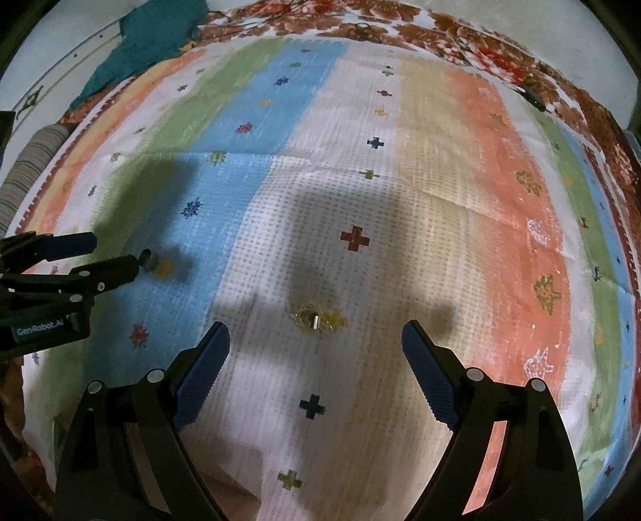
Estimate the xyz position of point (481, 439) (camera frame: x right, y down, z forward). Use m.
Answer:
(0.043, 0.048, 0.042)

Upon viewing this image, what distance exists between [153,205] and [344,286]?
0.194m

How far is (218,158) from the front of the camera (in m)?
0.210

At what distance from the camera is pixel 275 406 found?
0.132 metres

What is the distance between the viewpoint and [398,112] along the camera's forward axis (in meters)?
0.236

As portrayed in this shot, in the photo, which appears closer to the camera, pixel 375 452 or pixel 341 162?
pixel 375 452

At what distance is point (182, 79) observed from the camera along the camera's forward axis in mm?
308

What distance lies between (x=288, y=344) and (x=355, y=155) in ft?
0.543

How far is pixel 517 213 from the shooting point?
7.15 inches

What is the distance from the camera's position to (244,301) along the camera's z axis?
15.8 cm

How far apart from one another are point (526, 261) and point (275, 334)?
21.9cm

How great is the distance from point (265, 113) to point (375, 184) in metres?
0.161

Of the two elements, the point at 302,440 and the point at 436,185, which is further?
the point at 436,185

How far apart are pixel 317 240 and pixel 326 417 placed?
117 mm

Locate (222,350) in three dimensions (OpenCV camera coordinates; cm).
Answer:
(-4.5, 4.1, 10.2)

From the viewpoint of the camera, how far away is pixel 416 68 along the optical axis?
299 millimetres

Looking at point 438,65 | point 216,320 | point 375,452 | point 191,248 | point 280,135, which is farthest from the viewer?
point 438,65

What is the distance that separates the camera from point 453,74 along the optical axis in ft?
0.990

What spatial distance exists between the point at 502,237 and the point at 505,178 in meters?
0.084

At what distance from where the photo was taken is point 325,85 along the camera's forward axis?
262mm

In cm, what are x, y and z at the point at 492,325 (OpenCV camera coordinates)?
(12.7, 4.7, 14.6)

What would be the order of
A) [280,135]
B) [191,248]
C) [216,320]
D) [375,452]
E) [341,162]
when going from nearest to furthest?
[375,452] < [216,320] < [191,248] < [341,162] < [280,135]
